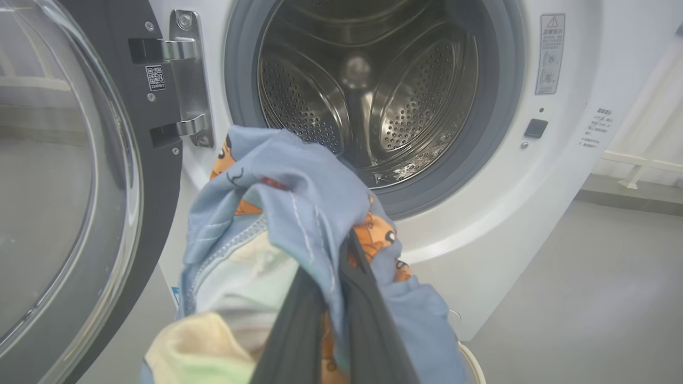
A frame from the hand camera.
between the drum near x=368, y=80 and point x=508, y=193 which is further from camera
I'd go with the drum near x=368, y=80.
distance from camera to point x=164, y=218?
Around 0.273 meters.
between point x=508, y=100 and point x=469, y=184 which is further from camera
That's point x=469, y=184.
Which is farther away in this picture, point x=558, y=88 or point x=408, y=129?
Point x=408, y=129 is more distant.
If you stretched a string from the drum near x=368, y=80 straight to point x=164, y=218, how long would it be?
Just about 0.511 meters.
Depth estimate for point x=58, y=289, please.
Around 0.172 meters.
